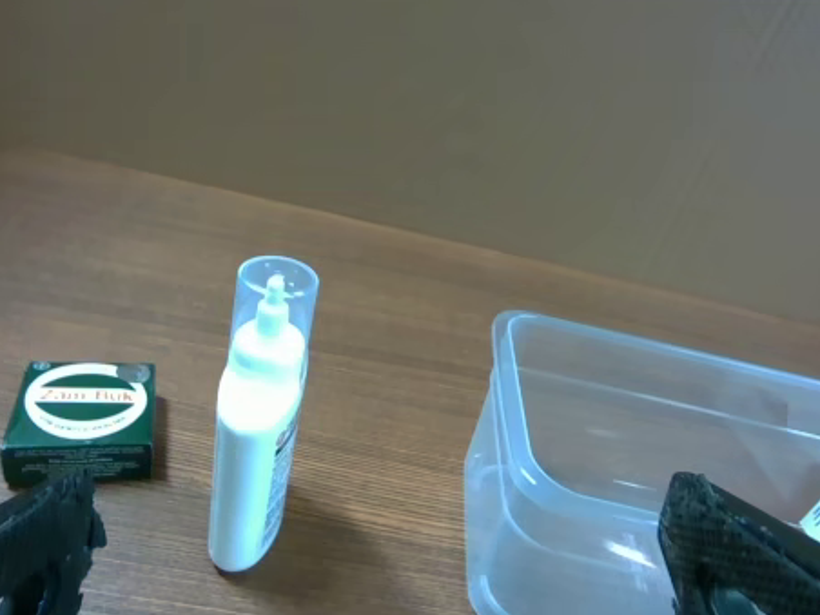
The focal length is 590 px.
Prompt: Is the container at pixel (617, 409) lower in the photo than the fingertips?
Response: Nope.

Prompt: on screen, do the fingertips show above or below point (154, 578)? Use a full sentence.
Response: The fingertips appear above point (154, 578) in the picture.

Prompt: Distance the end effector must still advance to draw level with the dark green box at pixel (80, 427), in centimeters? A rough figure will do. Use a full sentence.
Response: For the fingertips to be even with the dark green box at pixel (80, 427), the arm must advance 15 cm.

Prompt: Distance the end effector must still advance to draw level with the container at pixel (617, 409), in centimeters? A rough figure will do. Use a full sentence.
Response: For the fingertips to be even with the container at pixel (617, 409), the arm must advance 20 cm.

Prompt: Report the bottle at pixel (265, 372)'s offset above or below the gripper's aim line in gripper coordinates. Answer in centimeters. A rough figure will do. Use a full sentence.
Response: The up/down offset of the bottle at pixel (265, 372) from the tool axis, in gripper coordinates, is 5 cm down.

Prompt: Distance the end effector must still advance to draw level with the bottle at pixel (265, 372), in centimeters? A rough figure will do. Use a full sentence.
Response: For the fingertips to be even with the bottle at pixel (265, 372), the arm must advance 11 cm.

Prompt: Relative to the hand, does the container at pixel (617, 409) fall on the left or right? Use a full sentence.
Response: In this image, the container at pixel (617, 409) sits on the gripper's right.

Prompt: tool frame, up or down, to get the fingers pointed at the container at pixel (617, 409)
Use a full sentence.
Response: In the gripper's frame, the vertical direction toward the container at pixel (617, 409) is down.

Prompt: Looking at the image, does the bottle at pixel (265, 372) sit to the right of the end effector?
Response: Nope

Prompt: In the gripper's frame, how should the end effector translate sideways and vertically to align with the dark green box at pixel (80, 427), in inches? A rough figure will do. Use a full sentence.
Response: The alignment correction needed for the dark green box at pixel (80, 427) in the end effector's frame is 6 in to the left and 4 in down.

